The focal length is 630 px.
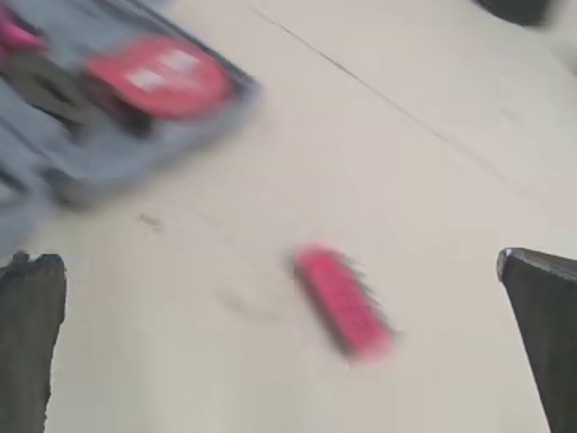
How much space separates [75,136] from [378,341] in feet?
0.484

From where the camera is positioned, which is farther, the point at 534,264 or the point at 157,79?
the point at 157,79

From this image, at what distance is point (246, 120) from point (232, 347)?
0.448ft

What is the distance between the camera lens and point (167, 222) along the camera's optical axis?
25.3 centimetres

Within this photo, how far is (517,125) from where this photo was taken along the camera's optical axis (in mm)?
402

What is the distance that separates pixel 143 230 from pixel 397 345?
109mm

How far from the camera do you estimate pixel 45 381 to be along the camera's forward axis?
0.089 meters

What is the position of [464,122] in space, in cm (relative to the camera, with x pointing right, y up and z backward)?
(10.6, 5.8, -38.5)

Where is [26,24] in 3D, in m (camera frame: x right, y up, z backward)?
(-0.126, 0.093, -0.291)

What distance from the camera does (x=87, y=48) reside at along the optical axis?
30.1 centimetres

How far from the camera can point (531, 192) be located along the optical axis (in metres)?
0.351

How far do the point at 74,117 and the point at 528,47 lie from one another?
0.378m

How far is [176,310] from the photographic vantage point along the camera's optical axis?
22.6cm

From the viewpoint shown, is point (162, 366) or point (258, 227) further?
point (258, 227)

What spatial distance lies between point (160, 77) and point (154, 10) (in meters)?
0.069

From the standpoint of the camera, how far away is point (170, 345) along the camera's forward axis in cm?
21.5

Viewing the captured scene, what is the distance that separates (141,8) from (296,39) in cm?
10.6

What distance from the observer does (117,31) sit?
0.321 metres

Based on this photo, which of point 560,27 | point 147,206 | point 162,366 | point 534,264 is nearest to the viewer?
point 534,264

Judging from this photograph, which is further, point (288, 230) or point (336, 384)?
point (288, 230)

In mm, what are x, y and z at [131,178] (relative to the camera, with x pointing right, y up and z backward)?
(-63, 16, -247)

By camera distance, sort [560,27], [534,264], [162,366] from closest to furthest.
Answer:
1. [534,264]
2. [162,366]
3. [560,27]

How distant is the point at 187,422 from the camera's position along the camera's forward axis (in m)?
0.198
